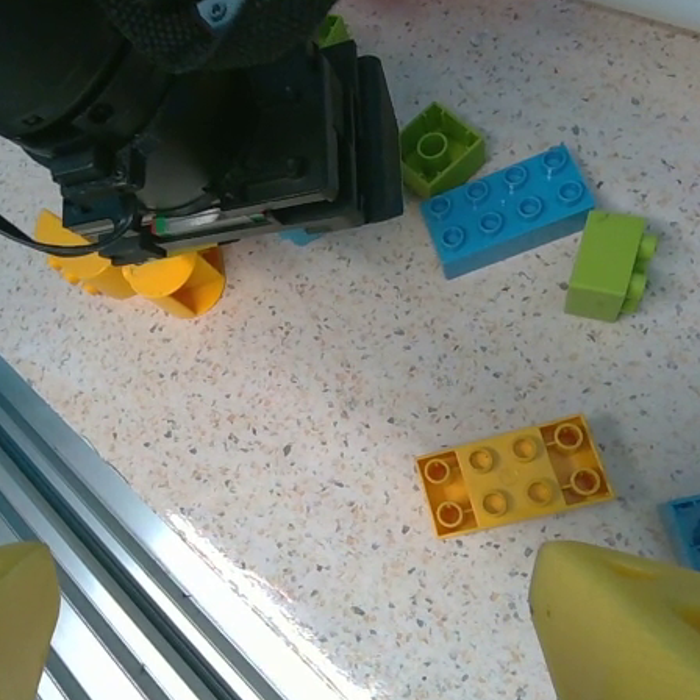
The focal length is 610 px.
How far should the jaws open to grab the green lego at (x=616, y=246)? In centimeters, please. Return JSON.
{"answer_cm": 2.4}
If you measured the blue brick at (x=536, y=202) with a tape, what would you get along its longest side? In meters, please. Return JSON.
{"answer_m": 0.062}
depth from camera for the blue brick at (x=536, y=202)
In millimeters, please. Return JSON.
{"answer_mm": 244}
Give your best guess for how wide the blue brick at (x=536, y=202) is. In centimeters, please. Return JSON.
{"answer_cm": 3.5}
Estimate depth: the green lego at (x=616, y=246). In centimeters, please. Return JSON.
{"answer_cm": 22.0}
